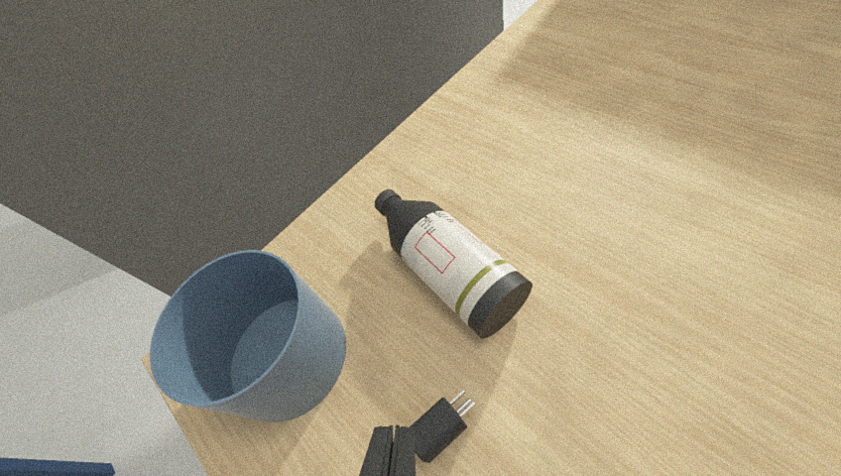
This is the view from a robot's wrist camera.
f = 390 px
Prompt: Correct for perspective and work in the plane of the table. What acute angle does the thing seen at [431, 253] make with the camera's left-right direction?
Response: roughly 50 degrees

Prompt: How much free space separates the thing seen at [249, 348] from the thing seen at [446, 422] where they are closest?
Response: roughly 9.2 centimeters

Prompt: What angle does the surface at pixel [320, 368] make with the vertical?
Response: roughly 1 degree

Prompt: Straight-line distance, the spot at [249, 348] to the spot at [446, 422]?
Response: roughly 23.4 centimeters

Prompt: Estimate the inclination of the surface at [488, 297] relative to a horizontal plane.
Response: roughly 19 degrees

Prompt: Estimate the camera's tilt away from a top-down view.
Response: roughly 34 degrees

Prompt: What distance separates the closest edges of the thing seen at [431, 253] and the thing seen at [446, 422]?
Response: roughly 4.7 centimeters

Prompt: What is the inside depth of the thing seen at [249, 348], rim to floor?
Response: roughly 10.4 centimeters

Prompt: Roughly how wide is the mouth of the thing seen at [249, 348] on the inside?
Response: roughly 12.9 centimeters

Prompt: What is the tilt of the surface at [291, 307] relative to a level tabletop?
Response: roughly 0 degrees

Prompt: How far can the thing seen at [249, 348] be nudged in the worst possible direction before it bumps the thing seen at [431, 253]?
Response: roughly 8.9 centimeters

